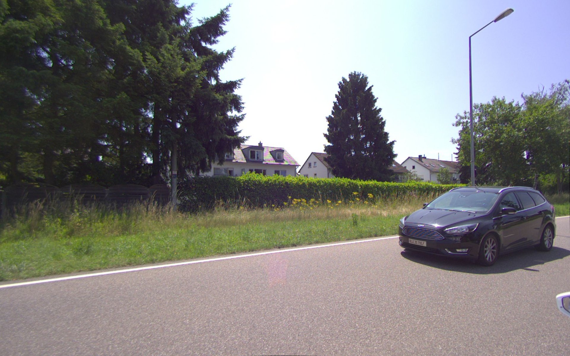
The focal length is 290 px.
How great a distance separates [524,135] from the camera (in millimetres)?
27136

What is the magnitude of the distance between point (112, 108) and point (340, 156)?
2656cm

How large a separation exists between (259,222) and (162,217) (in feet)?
10.4

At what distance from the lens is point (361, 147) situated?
114 ft

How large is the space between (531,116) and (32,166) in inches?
1534

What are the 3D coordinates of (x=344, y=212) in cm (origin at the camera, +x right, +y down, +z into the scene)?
(262, 143, 1334)

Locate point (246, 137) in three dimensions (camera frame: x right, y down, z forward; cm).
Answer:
(-241, -244, 1746)

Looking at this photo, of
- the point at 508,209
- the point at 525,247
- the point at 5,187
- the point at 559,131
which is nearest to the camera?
the point at 508,209

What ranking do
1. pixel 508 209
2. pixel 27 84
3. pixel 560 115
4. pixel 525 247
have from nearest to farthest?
1. pixel 508 209
2. pixel 525 247
3. pixel 27 84
4. pixel 560 115

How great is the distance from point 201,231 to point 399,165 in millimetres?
67940

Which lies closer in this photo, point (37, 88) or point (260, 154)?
point (37, 88)

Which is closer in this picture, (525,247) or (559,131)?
(525,247)

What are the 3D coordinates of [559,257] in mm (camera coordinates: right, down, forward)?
(5529, 1499, 5927)

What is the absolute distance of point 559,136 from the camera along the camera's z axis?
2623 centimetres

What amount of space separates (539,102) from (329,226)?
3400 centimetres

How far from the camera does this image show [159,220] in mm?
9393

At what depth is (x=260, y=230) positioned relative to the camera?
867cm

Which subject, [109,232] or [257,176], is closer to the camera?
[109,232]

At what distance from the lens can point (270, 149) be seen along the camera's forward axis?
5361 cm

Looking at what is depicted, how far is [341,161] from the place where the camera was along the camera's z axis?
34.3 metres

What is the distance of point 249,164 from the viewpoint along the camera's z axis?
48.6 meters

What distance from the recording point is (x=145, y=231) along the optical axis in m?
8.60

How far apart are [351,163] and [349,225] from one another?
23395 mm
